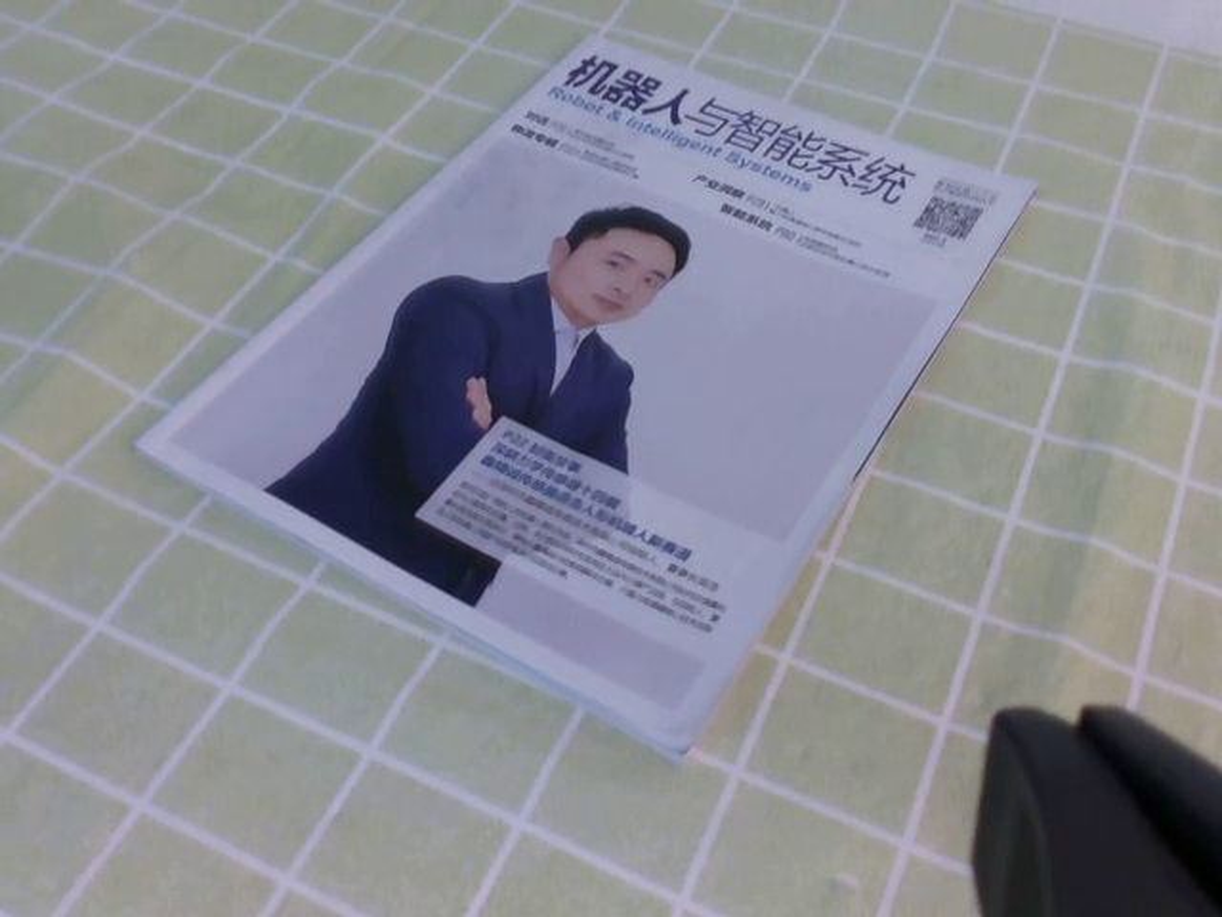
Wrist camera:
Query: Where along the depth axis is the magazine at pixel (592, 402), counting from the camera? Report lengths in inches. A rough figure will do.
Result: 16
